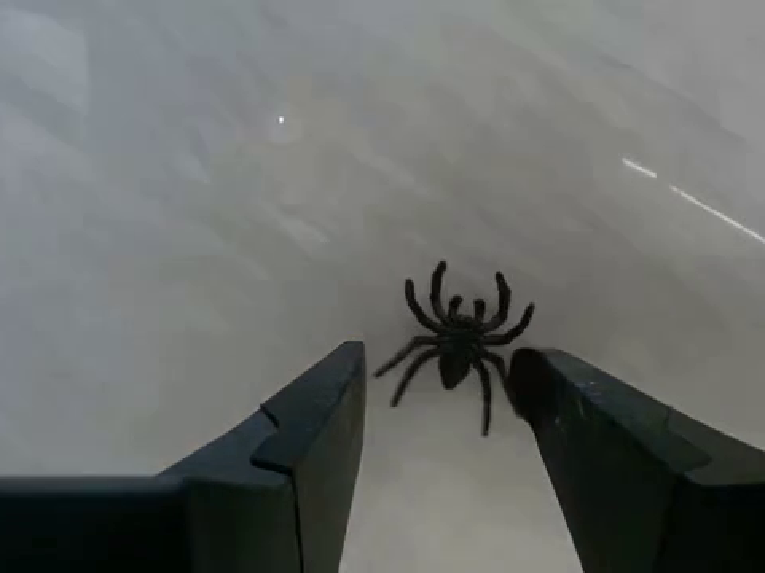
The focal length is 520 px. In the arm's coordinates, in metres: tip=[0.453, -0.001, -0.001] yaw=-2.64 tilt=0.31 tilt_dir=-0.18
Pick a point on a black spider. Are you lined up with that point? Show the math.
Black spider: pixel (456, 338)
Spot straight below the gripper: (463, 374)
Error right in the image ≈ -0.001 m
Error up in the image ≈ 0.008 m
Image right, in the arm's axes = (cos(yaw), sin(yaw)) = (cos(-2.64), sin(-2.64)) = (-0.877, -0.481)
Image up, in the arm's axes = (-sin(yaw), cos(yaw)) = (0.481, -0.877)
Move = error right × image right + error up × image up = -0.001 × (-0.877, -0.481) + 0.008 × (0.481, -0.877) = (0.005, -0.007) m
Target = tip + move = (0.453, -0.001) + (0.005, -0.007) = (0.458, -0.008) m
Length of the move = √(0.005² + (-0.007)²) = 0.009 m
Lined up (within 0.02 m)? 0.009 < 0.02, so yes
